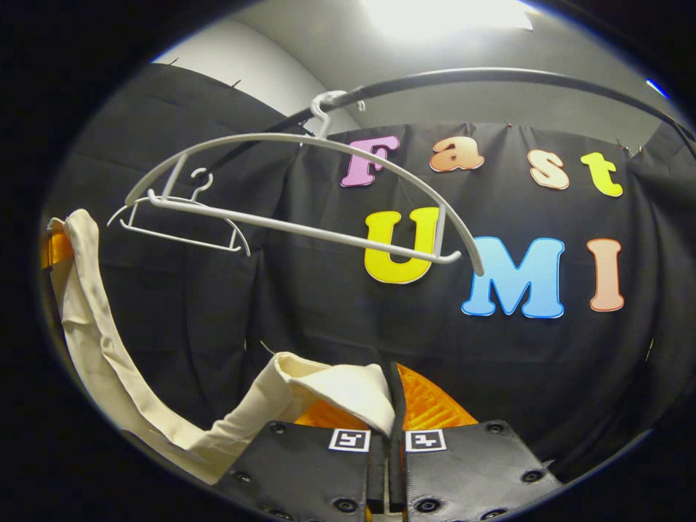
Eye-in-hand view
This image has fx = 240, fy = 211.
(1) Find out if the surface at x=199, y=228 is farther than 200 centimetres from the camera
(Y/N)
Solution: N
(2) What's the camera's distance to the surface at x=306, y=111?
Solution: From the lens, the surface at x=306, y=111 is about 21.1 centimetres away.
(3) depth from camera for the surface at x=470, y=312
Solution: Measured from the camera, the surface at x=470, y=312 is 65.3 centimetres away.
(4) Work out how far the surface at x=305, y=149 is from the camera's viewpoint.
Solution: Relative to the camera, the surface at x=305, y=149 sits at a depth of 121.0 centimetres.
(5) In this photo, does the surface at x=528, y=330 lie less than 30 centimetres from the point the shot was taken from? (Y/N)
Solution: N
